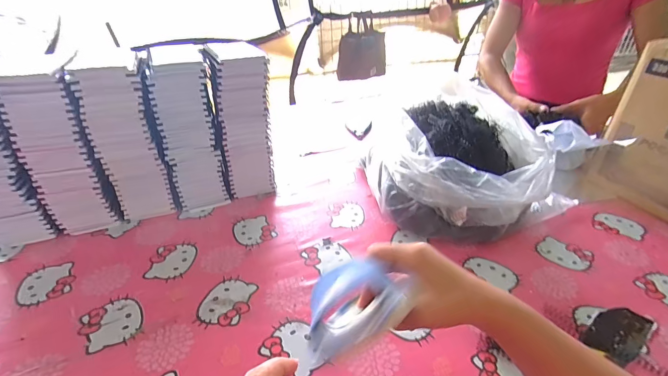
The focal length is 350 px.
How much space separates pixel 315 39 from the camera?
5.799 ft

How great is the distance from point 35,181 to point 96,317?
0.851 feet

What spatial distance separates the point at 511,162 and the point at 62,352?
76.8 cm

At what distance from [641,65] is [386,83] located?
1313 millimetres

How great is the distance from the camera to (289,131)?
3.488 feet

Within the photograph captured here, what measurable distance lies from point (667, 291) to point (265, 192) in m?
0.704

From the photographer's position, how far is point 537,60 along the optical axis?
115.0 centimetres

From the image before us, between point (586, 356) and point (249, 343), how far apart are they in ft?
1.201

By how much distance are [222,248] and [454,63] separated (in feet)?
6.691

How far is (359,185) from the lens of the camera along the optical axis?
0.781 meters

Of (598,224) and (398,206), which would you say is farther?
(598,224)

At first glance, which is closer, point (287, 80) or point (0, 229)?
point (0, 229)

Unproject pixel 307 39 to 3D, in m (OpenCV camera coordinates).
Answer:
(-0.132, -0.752, 1.754)

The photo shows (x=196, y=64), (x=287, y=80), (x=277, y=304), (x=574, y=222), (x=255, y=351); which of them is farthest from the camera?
(x=287, y=80)

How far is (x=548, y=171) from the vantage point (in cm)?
55.5

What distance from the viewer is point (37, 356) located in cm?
43.7

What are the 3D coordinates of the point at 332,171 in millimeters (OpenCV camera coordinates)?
(-4, -40, 837)

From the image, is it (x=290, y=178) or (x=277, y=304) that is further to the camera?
(x=290, y=178)

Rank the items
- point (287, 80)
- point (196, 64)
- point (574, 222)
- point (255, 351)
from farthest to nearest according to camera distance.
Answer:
point (287, 80) → point (574, 222) → point (196, 64) → point (255, 351)

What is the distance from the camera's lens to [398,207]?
0.610 m

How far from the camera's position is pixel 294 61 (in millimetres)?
1750

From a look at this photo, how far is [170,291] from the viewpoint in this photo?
522 mm

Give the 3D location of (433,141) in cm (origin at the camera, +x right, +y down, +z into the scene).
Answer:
(17.7, -8.3, 62.0)
